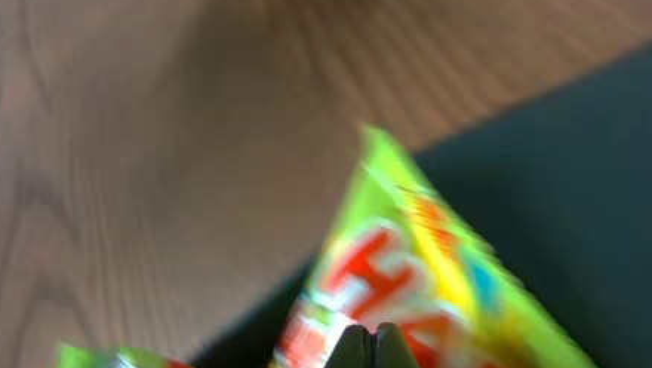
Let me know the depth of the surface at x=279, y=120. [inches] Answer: 11.3
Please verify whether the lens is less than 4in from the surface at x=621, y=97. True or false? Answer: false
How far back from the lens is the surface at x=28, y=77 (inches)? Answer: 17.7
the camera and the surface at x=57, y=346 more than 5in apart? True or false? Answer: true
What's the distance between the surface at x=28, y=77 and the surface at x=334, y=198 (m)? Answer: 0.352
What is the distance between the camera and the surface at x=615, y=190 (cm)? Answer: 18.5
